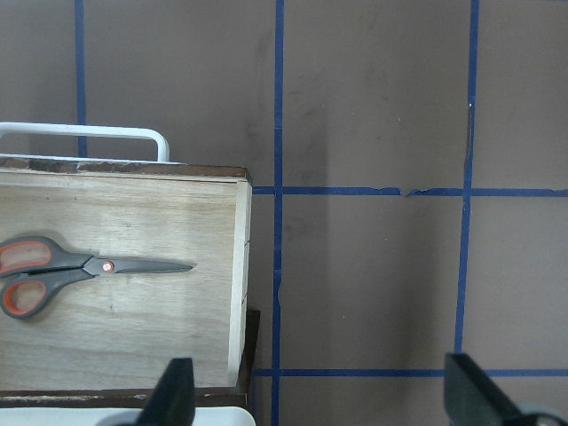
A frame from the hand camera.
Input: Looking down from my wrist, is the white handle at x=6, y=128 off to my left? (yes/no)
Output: yes
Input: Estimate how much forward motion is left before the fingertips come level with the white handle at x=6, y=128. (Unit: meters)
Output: The white handle at x=6, y=128: 0.224m.
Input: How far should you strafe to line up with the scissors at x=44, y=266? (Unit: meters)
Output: Should be 0.247m to the left.
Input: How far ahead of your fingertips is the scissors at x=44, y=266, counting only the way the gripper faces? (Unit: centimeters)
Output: Still 23.8cm.
